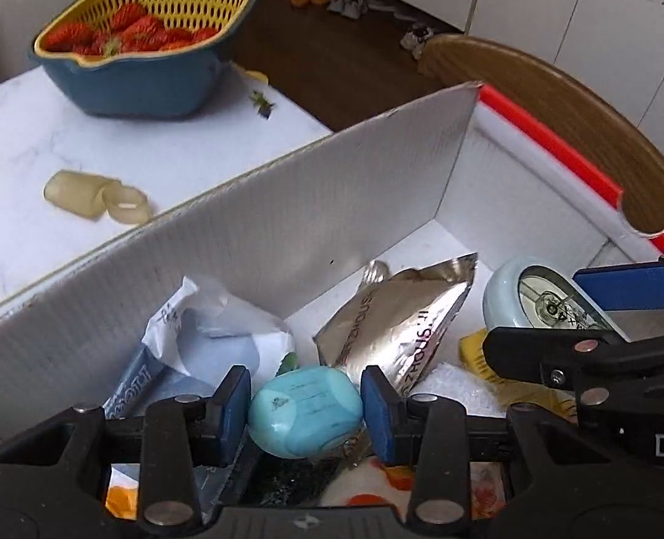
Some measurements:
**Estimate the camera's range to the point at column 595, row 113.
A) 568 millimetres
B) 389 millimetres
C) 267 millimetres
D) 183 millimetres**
B

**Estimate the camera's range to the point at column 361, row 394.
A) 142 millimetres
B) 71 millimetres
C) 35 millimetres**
A

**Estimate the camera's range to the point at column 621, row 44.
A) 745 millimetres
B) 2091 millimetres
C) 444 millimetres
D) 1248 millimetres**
D

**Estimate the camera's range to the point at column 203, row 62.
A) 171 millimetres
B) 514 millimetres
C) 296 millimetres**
C

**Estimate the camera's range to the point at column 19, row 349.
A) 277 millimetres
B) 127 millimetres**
B

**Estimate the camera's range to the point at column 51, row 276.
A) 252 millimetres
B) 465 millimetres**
A

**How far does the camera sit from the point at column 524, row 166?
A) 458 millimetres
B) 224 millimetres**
B

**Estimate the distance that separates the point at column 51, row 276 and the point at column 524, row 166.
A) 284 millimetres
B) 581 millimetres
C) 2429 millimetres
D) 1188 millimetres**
A

